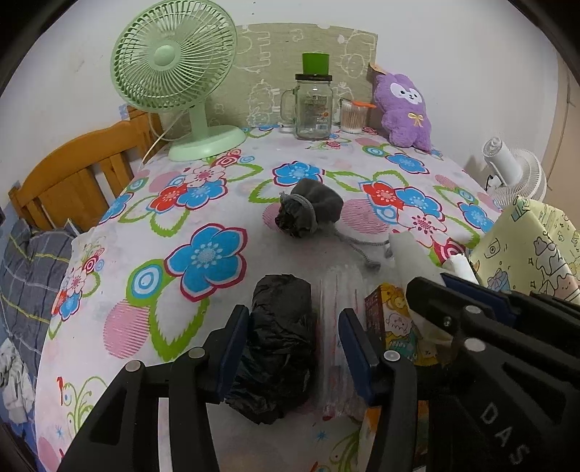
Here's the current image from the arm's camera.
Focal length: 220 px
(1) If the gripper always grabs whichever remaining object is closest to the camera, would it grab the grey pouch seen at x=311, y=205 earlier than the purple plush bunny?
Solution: yes
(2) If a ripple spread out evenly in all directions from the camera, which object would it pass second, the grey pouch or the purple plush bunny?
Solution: the purple plush bunny
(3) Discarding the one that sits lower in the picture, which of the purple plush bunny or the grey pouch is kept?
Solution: the purple plush bunny
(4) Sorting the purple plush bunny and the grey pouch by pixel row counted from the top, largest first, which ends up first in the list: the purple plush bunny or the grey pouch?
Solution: the grey pouch
